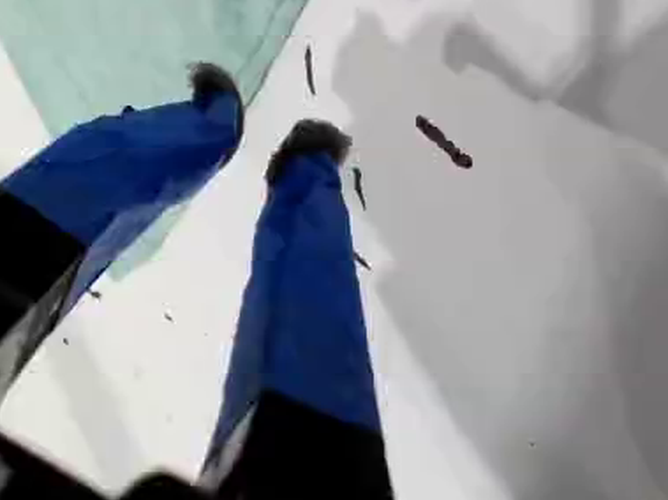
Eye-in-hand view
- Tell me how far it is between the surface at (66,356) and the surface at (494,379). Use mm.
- 176 millimeters
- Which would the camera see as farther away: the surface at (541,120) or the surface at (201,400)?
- the surface at (201,400)
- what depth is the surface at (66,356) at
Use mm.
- 304 millimeters
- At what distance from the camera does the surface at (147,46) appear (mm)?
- 239 millimeters
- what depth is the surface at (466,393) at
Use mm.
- 191 millimeters
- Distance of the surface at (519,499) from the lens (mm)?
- 188 millimeters
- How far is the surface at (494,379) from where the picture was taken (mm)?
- 185 millimeters
